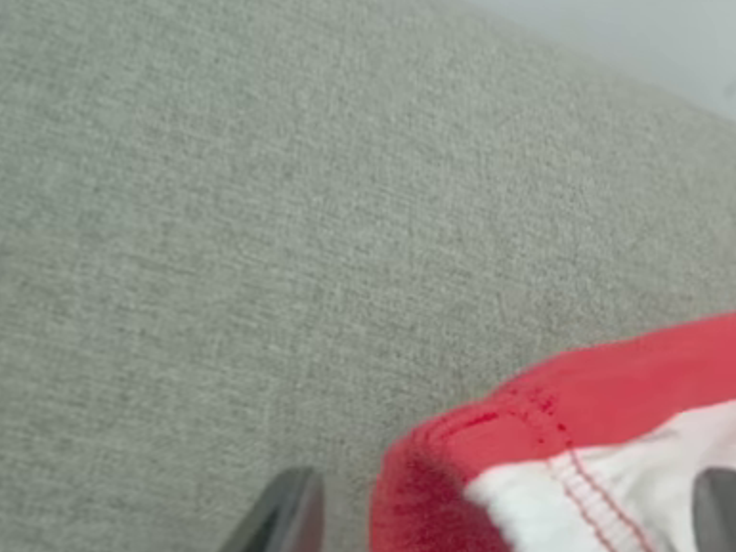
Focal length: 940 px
Q: Please estimate how far the spot at pixel (442, 190) lies from the spot at pixel (52, 310). In m, please. Answer in JSON.
A: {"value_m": 0.08}
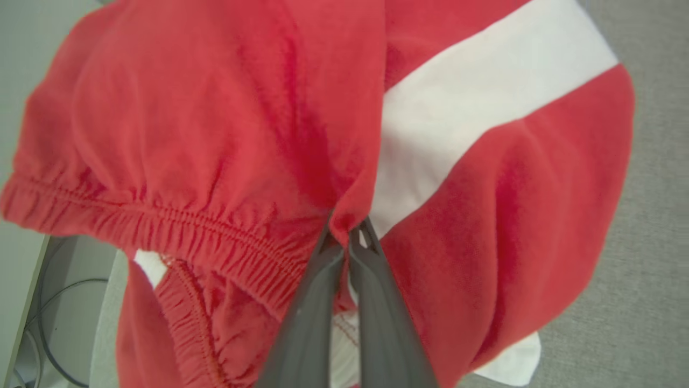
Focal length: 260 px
Q: Please estimate how far the spot at pixel (95, 26) lies from the spot at pixel (563, 329). In m, please. Answer in JSON.
A: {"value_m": 0.27}
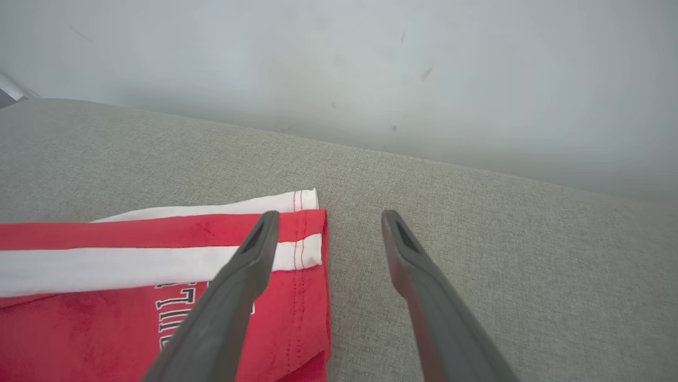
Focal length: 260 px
Q: Please estimate how far the garment located at (105, 296) lies from the pale wall located at (339, 63). In m, please. Answer in JSON.
A: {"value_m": 0.29}
